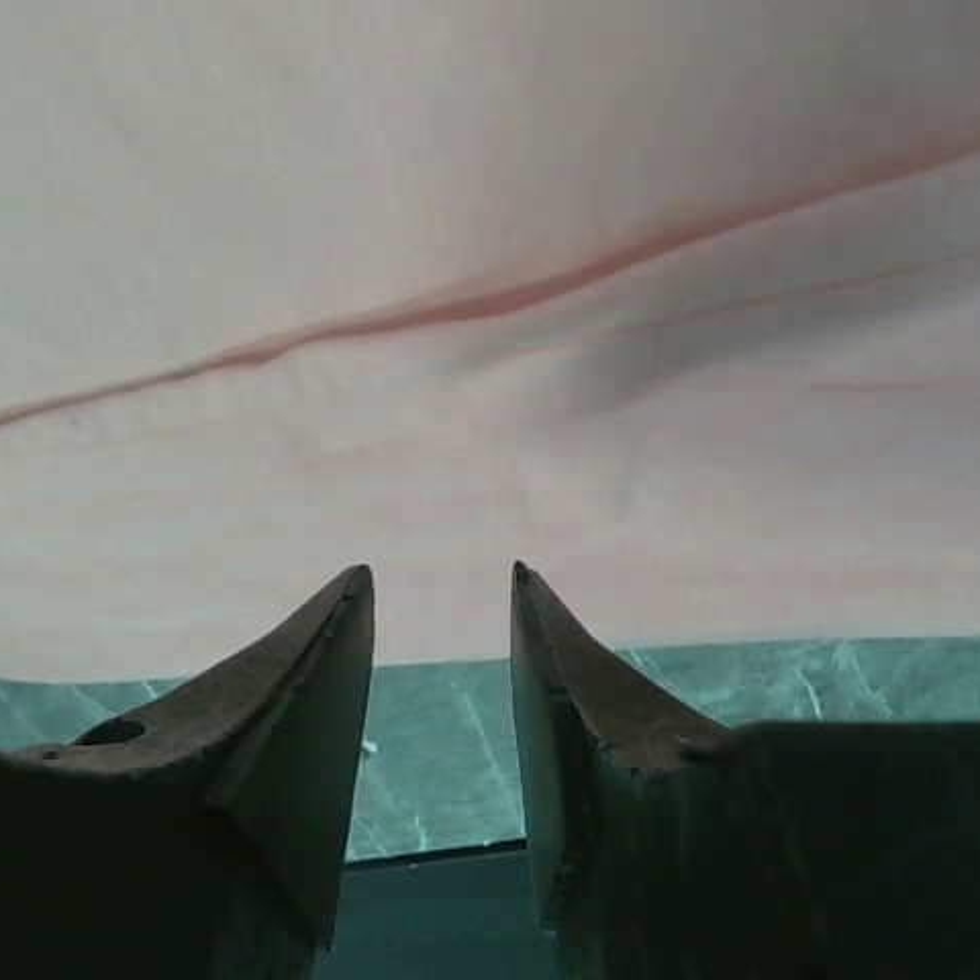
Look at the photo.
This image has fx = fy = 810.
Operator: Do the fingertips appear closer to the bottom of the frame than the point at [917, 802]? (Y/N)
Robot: N
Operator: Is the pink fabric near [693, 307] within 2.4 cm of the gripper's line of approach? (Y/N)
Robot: N
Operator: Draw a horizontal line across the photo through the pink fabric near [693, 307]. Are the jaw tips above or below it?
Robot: below
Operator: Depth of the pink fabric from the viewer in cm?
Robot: 15.4
